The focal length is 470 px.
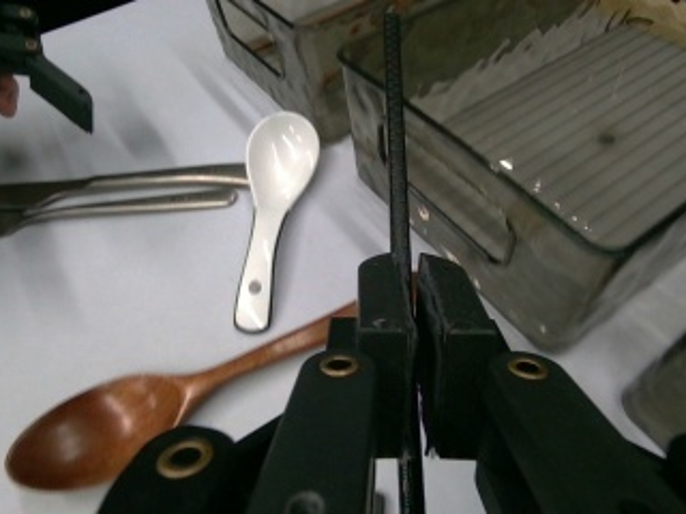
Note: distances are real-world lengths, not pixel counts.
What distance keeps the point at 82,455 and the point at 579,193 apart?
10.29 inches

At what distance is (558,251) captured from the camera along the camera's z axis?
150mm

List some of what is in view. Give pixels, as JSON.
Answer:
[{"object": "black chopstick", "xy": [395, 150]}]

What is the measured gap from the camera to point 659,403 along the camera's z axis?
6.09 inches

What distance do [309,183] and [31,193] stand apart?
17.5 cm

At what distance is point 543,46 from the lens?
0.298 meters

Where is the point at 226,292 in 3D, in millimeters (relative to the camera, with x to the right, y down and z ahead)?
(-59, 18, 237)

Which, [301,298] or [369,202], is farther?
[369,202]

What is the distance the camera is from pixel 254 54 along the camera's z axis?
306 mm

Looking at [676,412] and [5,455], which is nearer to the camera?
[676,412]

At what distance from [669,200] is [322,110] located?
193 mm

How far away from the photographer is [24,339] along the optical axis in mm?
237

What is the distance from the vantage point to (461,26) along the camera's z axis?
0.249 metres

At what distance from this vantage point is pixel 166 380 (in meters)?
0.199

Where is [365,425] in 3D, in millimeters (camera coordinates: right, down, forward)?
(3, 21, 57)

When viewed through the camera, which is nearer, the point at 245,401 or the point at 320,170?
the point at 245,401

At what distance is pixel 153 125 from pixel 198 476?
32.1cm

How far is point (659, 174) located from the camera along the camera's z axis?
0.801 feet
